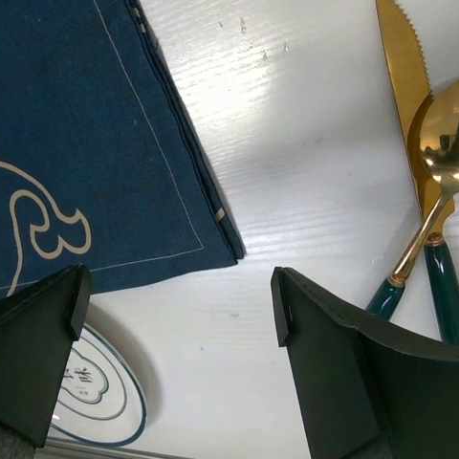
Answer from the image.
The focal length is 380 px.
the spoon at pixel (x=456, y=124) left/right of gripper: Right.
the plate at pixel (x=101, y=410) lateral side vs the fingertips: Left.
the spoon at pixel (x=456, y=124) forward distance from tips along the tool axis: 56mm.
